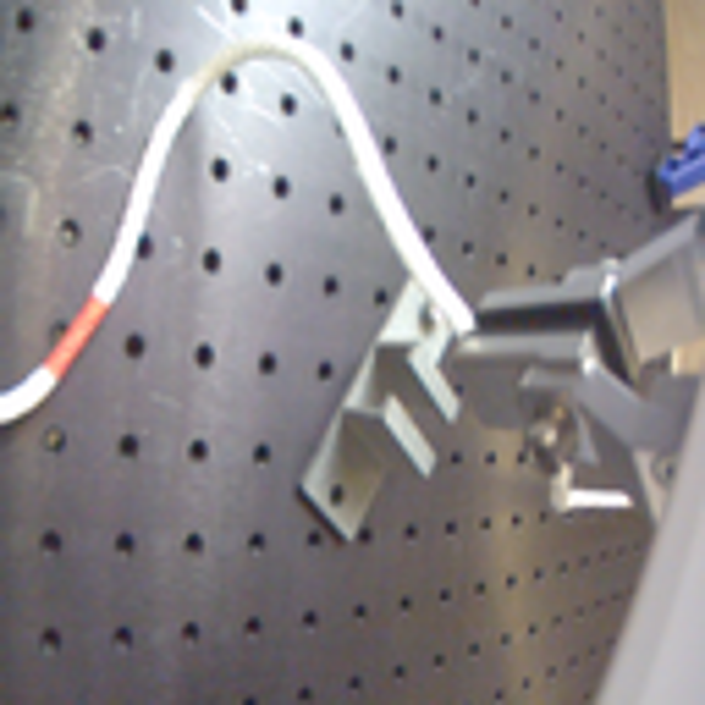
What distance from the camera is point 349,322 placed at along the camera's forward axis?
225 mm

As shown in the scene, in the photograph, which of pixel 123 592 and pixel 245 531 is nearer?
pixel 123 592

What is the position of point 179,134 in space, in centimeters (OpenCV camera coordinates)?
(-6.0, -5.6, 18.3)

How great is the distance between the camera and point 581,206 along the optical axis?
32.2 cm

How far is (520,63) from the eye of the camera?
0.941 feet

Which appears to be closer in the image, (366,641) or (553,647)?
(366,641)

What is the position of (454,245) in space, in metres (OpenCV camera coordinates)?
(0.044, -0.038, 0.258)

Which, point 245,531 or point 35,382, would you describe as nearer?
point 35,382

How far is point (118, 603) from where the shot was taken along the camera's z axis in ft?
0.57

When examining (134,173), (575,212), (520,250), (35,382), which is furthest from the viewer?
(575,212)

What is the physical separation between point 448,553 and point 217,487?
11.8cm

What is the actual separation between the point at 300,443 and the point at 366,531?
0.165 ft

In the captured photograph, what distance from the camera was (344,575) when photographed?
227 millimetres

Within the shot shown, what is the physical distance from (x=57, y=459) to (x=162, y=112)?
91mm

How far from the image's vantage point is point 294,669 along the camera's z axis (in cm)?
21.4

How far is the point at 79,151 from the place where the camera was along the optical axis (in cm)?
16.3

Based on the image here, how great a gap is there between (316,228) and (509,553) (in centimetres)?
16.4

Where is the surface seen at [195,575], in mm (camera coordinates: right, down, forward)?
(-56, 57, 189)

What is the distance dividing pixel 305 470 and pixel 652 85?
352 millimetres

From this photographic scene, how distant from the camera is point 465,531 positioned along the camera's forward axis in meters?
0.27

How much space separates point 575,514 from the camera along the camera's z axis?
0.32 m

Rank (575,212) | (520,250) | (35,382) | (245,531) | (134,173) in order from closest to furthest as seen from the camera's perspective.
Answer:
(35,382)
(134,173)
(245,531)
(520,250)
(575,212)
